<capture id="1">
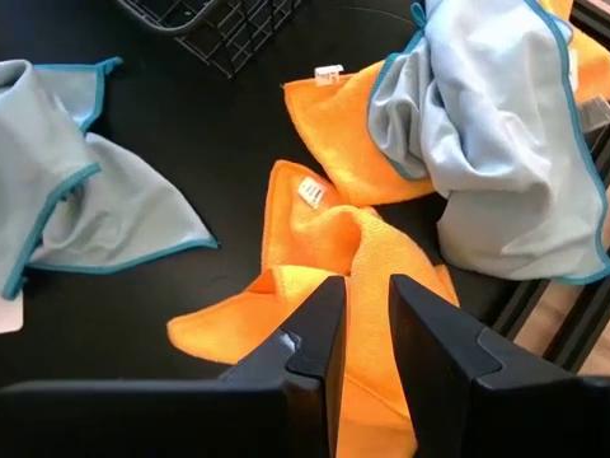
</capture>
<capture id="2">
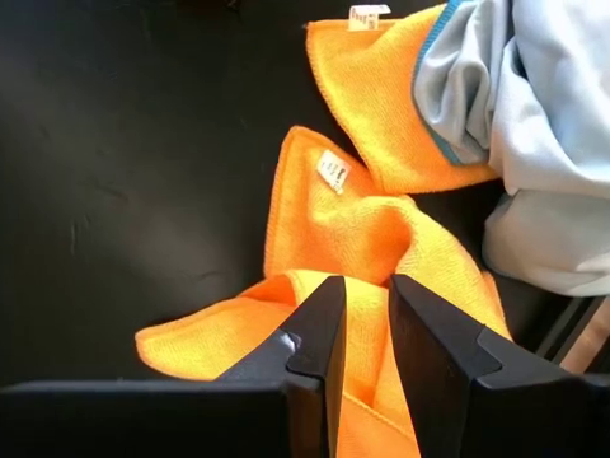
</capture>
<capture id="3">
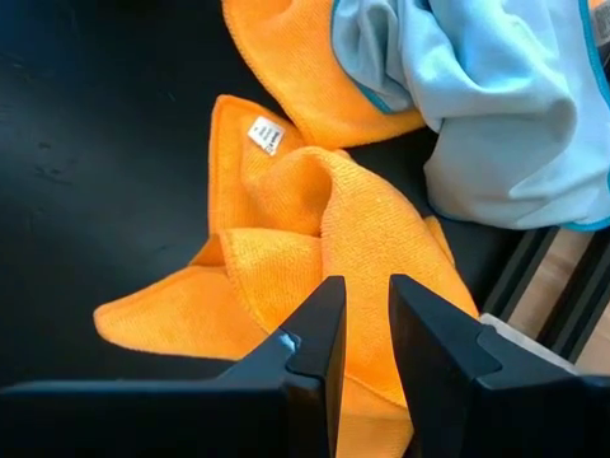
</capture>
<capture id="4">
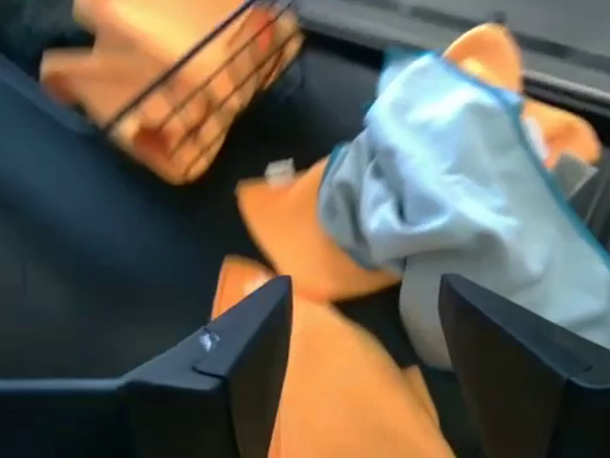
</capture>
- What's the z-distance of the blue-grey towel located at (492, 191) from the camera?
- About 0.248 m.
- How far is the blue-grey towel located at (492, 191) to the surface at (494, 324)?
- About 0.194 m.
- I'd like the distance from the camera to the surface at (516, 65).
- About 0.312 m.
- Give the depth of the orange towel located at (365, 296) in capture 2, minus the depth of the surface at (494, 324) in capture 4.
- 0.146 m.
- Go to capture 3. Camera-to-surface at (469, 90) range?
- About 0.187 m.
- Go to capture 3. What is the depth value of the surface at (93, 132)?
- About 0.280 m.
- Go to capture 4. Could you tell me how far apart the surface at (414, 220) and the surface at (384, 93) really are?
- About 0.135 m.
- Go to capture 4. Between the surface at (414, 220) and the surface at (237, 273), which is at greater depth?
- The surface at (237, 273).
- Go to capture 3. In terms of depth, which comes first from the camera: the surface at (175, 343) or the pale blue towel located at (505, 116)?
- The pale blue towel located at (505, 116).
